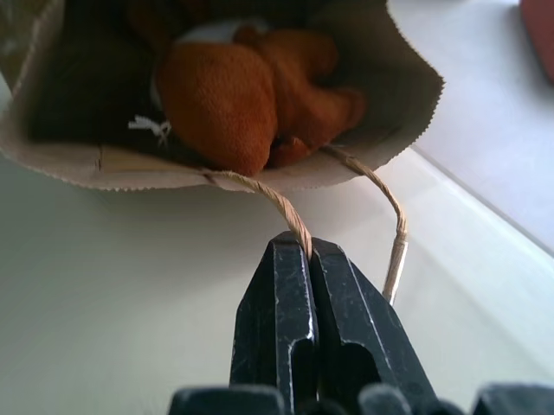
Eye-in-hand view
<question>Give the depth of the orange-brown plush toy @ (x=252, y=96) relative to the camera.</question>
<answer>From the viewpoint of this photo, the orange-brown plush toy @ (x=252, y=96) is 5 inches away.</answer>
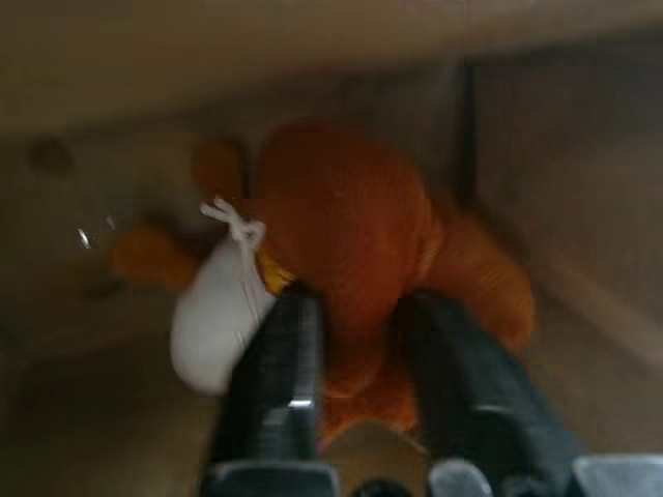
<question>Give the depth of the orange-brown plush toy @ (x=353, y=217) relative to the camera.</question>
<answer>From the viewpoint of this photo, the orange-brown plush toy @ (x=353, y=217) is 3 inches away.</answer>
